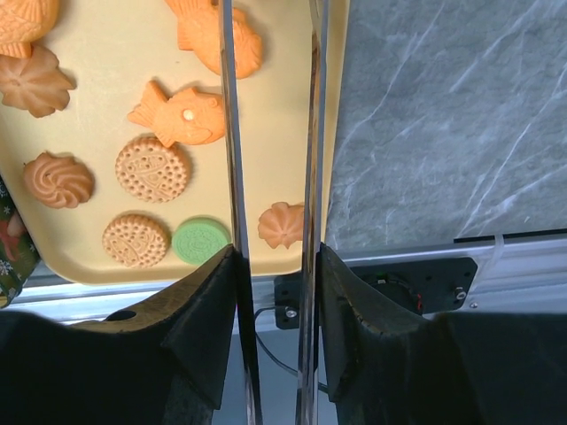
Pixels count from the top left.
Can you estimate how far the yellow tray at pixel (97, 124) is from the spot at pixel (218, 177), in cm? Approximately 8.5 centimetres.
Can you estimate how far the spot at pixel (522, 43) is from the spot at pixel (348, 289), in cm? Approximately 23.9 centimetres.
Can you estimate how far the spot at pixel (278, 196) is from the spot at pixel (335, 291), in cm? Approximately 18.3 centimetres.
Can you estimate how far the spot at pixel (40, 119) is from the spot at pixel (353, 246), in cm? Approximately 25.4 centimetres.
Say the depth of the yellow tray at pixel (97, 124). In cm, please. Close to 22.4 centimetres.
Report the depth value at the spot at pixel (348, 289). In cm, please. That's 9.4 centimetres.
